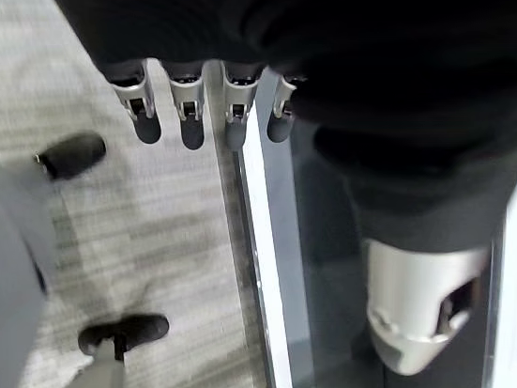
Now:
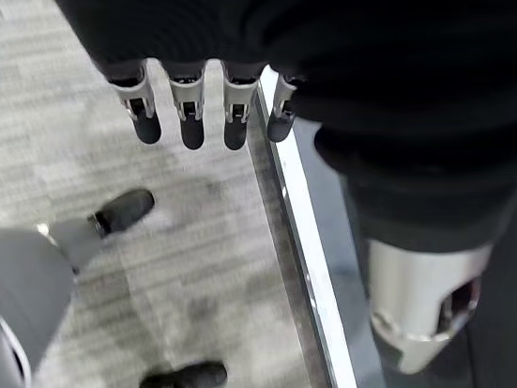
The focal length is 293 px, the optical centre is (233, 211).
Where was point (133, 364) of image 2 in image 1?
[73, 315]
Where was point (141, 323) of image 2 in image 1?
[84, 274]
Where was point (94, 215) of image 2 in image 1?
[37, 156]
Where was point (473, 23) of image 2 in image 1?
on the gripper
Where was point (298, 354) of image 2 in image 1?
[238, 310]
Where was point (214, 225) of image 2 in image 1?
[168, 181]
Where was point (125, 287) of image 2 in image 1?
[68, 237]
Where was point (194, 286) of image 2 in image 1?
[143, 240]
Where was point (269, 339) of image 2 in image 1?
[212, 295]
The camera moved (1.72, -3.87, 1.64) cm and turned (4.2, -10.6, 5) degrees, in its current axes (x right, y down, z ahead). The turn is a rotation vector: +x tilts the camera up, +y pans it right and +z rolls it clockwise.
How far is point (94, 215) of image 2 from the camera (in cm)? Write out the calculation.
Match in image 1: (37, 156)
Lens distortion: small
Without the rotation = (37, 156) rotated by (-4.2, 10.6, -5) degrees = (106, 195)
Shift in y = 195 - 215 = -20 px
Pixels from centre = 195 - 211 = -16 px
Depth = (focal length · move down - pixels from centre · move ahead) / shift = (293 · (-3.87) - (-16) · 1.64) / (-20) = (-1133.91 - (-26.24)) / (-20) = -1107.67 / (-20) = 55.4 cm
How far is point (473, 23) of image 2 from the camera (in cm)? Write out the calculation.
Match in image 1: it moves with the camera, so can't triangulate
Depth ≈ 3.9 cm
